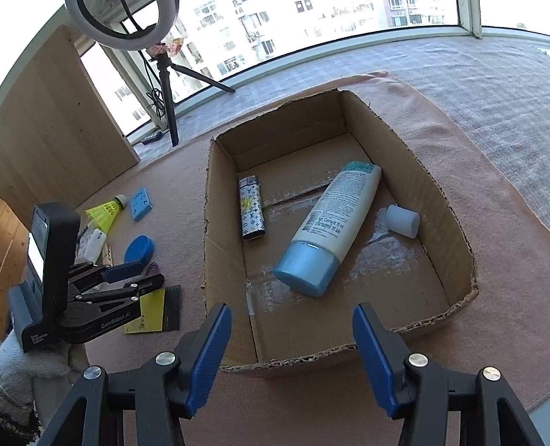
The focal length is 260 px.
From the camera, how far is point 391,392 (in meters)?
0.059

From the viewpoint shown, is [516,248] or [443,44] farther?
[443,44]

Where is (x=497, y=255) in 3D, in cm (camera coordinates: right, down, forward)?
(18.7, 2.4, 16.2)

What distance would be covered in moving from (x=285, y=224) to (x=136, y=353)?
22.0 centimetres

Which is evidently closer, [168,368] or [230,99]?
[168,368]

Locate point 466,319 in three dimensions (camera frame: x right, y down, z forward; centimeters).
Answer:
(14.3, 7.1, 14.8)

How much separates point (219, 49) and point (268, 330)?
62.4 cm

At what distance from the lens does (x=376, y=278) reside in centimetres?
19.1

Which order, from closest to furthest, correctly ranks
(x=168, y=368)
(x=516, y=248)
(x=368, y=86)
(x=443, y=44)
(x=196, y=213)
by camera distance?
(x=168, y=368) → (x=516, y=248) → (x=196, y=213) → (x=368, y=86) → (x=443, y=44)

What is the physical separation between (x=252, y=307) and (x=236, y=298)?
0.068 ft

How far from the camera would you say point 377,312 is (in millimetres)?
176

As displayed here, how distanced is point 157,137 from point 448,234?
0.611 meters

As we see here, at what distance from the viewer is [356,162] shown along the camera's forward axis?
25.1 cm

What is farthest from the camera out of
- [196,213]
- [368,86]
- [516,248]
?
[368,86]

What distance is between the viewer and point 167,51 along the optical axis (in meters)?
0.416

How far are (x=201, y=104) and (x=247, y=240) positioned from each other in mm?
477

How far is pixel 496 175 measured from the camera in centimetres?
20.2

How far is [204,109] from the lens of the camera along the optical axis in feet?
1.855

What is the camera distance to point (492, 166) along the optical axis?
210mm

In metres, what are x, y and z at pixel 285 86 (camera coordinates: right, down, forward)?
(0.017, -0.281, 0.486)

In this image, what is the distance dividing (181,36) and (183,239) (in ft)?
1.685

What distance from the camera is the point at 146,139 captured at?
22.82 inches

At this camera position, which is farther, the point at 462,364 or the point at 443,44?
the point at 443,44
